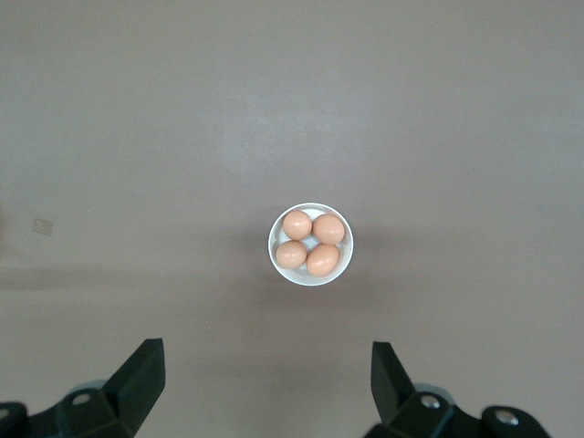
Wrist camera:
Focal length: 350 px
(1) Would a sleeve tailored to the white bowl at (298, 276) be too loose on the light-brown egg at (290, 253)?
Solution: yes
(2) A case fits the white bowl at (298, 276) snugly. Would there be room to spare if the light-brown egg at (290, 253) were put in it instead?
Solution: yes
